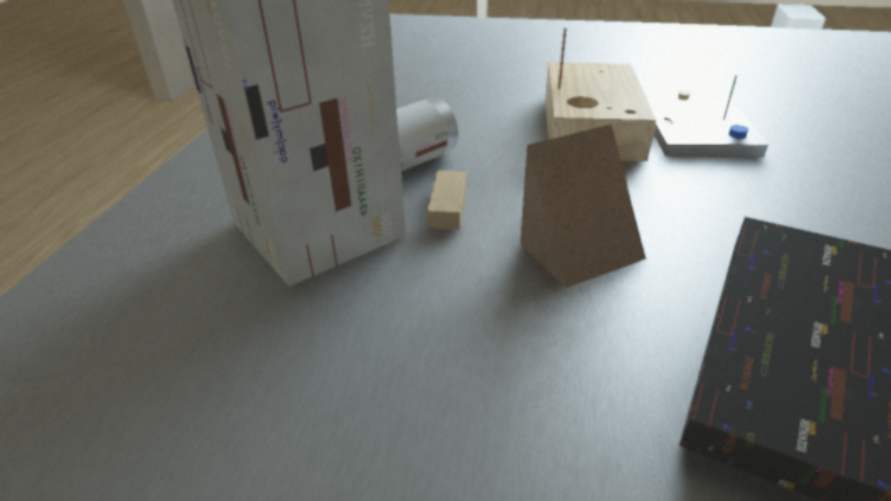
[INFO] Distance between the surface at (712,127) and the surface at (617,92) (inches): 4.5 inches
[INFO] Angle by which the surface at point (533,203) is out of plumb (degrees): 0°
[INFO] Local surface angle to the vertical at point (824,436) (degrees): 80°
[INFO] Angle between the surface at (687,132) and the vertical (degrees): 90°
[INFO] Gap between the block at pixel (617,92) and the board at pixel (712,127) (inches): 0.5 inches
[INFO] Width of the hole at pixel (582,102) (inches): 1.4 inches
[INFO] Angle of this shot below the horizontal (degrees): 36°
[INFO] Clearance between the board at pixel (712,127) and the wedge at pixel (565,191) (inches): 6.2 inches
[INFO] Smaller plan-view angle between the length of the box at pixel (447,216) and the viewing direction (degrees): 7°
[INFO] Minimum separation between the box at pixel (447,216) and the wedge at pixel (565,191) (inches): 2.2 inches
